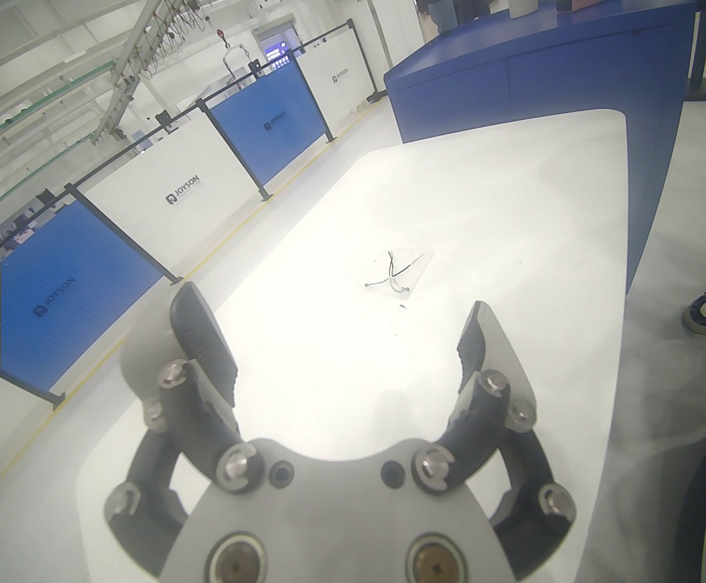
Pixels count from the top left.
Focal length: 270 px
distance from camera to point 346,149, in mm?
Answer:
3218 mm.
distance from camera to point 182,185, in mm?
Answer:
2613 mm.
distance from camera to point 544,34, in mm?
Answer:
457 mm.
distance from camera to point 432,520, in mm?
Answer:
52 mm.
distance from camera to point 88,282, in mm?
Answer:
2210 mm.
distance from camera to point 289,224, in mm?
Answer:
2476 mm.
